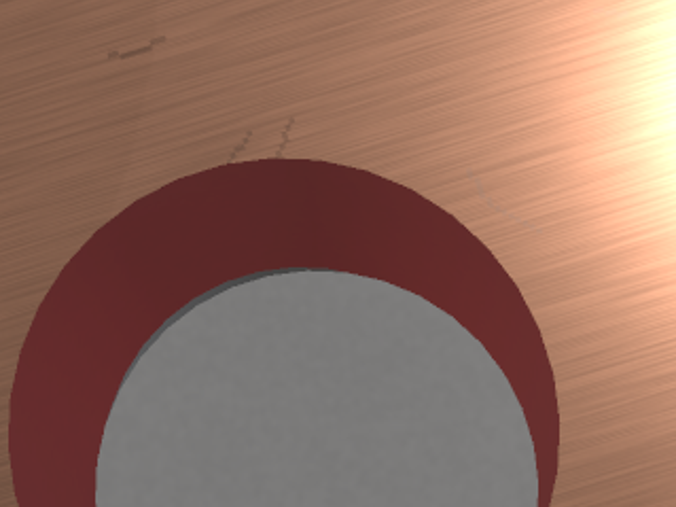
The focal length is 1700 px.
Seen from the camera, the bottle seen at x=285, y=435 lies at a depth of 0.116 metres.
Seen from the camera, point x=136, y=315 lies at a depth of 0.134 metres.
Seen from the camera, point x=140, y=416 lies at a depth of 0.115 metres.
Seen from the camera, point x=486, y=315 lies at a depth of 0.142 metres.
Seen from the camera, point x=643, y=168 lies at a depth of 0.230 metres.
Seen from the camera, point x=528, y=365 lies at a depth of 0.146 metres.
